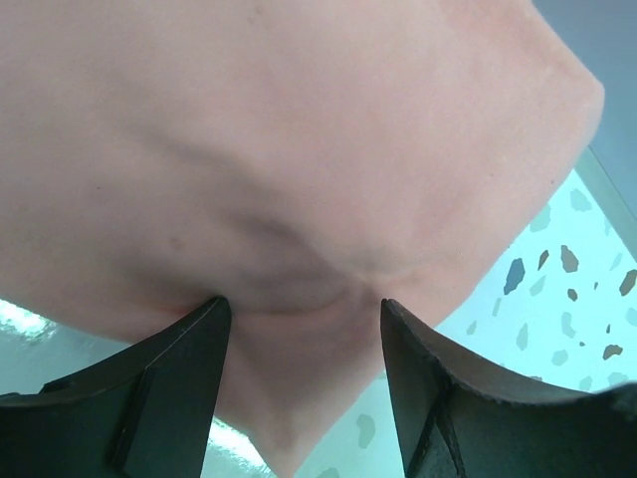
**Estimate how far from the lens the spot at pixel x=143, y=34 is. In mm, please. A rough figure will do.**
~125mm

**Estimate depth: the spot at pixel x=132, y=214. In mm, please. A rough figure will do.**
~135mm

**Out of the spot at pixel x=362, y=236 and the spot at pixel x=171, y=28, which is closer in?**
The spot at pixel x=171, y=28

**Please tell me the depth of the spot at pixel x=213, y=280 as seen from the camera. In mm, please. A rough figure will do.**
~147mm

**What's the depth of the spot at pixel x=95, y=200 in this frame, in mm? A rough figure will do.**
~131mm

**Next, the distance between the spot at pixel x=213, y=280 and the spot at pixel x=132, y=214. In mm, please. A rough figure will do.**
~37mm

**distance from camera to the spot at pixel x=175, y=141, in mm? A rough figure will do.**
~134mm

